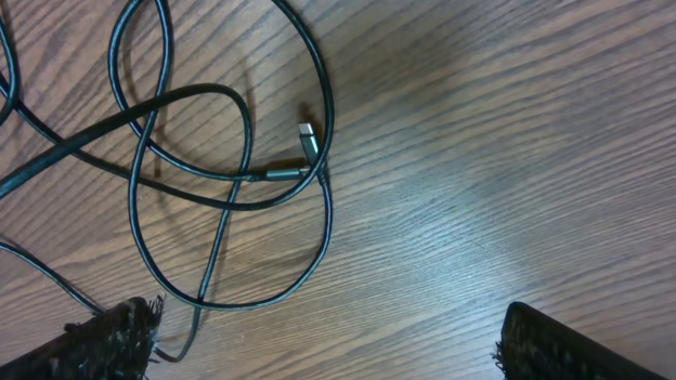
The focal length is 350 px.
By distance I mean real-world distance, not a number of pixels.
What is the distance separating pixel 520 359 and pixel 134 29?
235 mm

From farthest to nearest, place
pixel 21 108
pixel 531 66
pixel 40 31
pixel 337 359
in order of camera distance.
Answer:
pixel 337 359
pixel 21 108
pixel 40 31
pixel 531 66

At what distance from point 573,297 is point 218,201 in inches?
10.05

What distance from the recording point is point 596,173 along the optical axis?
203 millimetres

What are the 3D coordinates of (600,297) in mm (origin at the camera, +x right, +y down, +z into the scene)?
(181, 74, 242)

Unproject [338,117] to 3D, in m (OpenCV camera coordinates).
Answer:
(0.000, -0.042, 0.206)

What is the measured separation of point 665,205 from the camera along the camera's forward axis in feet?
0.679

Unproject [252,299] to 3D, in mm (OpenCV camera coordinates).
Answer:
(-69, 89, 283)

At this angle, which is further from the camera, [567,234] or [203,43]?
[567,234]

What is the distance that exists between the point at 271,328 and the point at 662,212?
0.931 ft

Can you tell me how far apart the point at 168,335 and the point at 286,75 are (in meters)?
0.264

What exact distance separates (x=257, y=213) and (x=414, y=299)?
13.2cm

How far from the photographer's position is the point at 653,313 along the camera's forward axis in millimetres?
243

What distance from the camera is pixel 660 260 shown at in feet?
0.734

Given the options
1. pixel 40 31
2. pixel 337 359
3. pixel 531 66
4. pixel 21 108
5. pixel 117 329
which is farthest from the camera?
pixel 337 359

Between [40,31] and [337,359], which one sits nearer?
[40,31]

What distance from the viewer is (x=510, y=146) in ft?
0.662

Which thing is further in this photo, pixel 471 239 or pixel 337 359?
pixel 337 359

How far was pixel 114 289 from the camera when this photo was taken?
29.8 centimetres

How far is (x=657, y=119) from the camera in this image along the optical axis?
0.610ft

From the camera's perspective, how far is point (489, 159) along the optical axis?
0.678ft

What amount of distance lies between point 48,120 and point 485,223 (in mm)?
296

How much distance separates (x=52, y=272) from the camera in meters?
0.297
